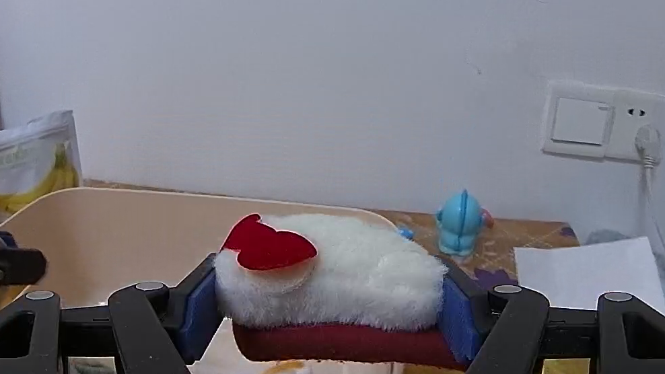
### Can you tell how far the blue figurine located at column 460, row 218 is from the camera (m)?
0.507 m

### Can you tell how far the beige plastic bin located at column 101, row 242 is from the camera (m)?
0.405 m

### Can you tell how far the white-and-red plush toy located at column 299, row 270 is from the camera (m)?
0.122 m

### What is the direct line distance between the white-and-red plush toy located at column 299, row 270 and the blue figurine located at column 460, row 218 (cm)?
41.2 cm

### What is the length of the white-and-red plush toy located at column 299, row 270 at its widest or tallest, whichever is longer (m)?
0.058 m

